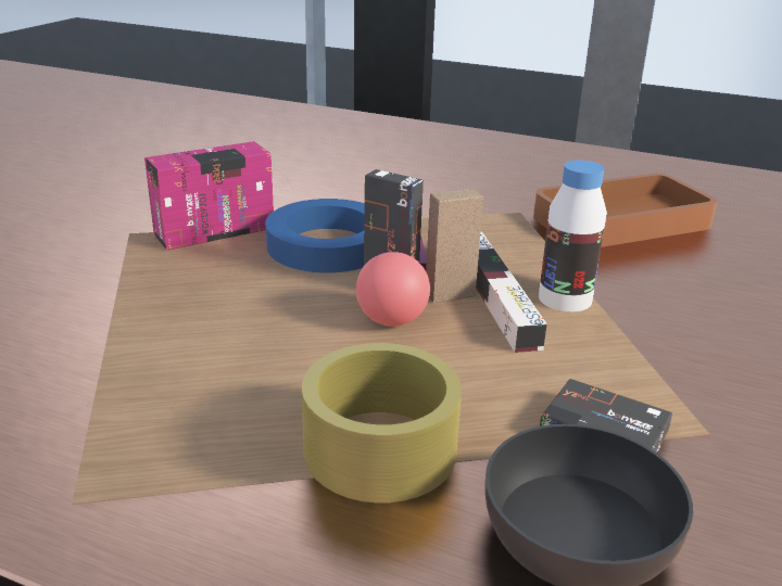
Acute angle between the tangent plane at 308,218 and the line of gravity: 0 degrees
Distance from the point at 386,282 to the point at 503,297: 10 cm
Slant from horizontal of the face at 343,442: 90 degrees
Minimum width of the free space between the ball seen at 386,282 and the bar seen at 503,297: 5 cm
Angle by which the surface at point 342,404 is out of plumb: 0 degrees
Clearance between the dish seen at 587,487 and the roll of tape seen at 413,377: 3 cm
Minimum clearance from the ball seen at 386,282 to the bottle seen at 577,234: 10 cm
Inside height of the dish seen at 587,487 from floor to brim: 3 cm
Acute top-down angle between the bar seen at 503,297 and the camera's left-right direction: 79 degrees
